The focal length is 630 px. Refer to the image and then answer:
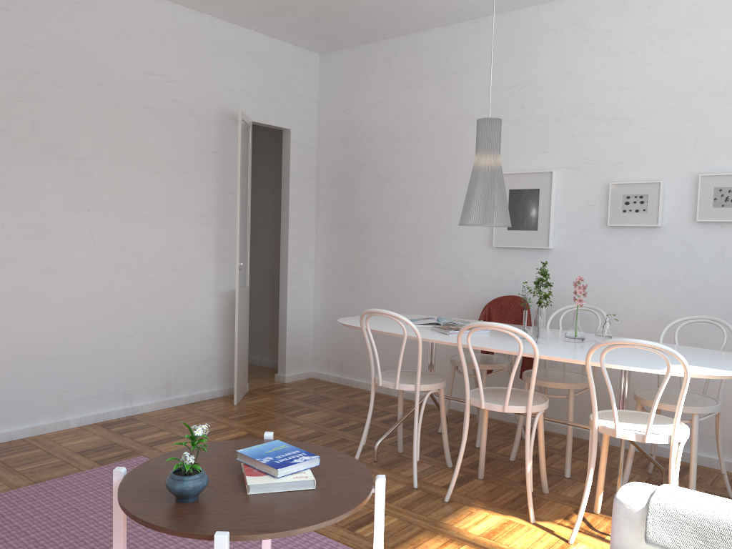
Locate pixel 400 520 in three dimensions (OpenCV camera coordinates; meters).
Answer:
(0.16, 1.08, 2.90)

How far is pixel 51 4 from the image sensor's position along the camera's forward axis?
12.7 feet

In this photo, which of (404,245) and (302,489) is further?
(404,245)

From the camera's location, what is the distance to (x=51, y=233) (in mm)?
3949

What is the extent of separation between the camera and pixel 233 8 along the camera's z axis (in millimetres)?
4555

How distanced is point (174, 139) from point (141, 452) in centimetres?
222

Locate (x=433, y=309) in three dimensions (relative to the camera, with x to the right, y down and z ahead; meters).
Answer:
(0.53, 0.18, 4.96)

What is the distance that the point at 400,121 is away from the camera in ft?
16.7

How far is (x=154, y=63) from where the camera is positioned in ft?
14.5

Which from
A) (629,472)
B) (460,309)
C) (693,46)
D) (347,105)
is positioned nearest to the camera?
(629,472)

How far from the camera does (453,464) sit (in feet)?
12.0

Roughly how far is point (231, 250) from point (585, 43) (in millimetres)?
2954

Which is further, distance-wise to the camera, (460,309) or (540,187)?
(460,309)

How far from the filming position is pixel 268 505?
143 cm

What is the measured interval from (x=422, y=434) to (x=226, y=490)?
9.28 feet

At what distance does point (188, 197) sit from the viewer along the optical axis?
4.69m

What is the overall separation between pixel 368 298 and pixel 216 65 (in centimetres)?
220

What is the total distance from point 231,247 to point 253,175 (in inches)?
57.5

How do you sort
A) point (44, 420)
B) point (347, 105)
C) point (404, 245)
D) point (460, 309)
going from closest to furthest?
point (44, 420) → point (460, 309) → point (404, 245) → point (347, 105)

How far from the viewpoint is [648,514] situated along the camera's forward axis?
167cm

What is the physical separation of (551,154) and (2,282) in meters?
3.56

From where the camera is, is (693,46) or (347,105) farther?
(347,105)

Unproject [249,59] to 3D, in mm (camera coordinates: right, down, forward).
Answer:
(-924, -1796, 5040)
